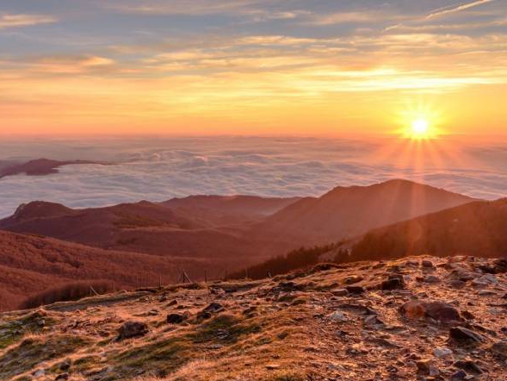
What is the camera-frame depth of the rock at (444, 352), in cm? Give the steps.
Edges: (433, 352), (452, 351)
Real size parallel to the image plane: about 35.3 cm
Size in pixels = sqrt((452 - 433)^2 + (352 - 351)^2) = 19 px
Focal length: about 470 px
Depth = focal length * real size / size in pixels = 470 * 35.3 / 19 = 873.2 cm
